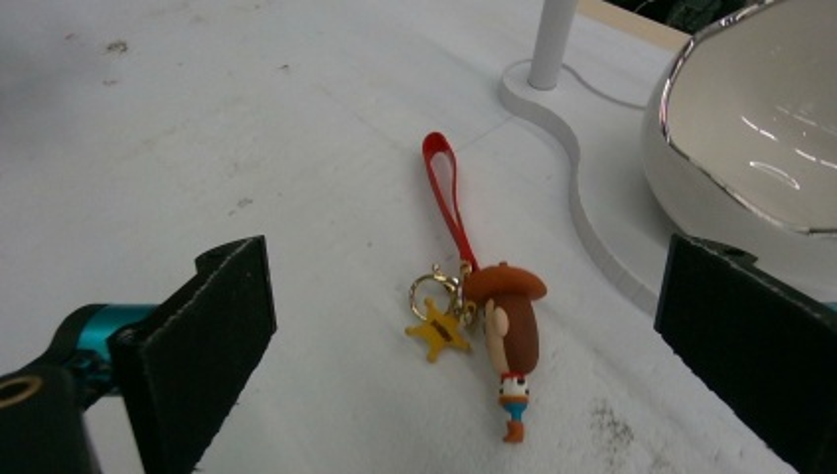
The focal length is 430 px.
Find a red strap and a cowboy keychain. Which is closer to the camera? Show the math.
Red strap: at (437, 149), depth ~ 27.3 cm
Cowboy keychain: at (498, 289), depth ~ 18.5 cm
Compare the depths: 18.5 < 27.3
Closer: cowboy keychain
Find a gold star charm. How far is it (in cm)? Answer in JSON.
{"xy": [437, 330], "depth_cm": 19.3}
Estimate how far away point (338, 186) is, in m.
0.261
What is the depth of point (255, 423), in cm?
17.8
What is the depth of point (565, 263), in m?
0.226
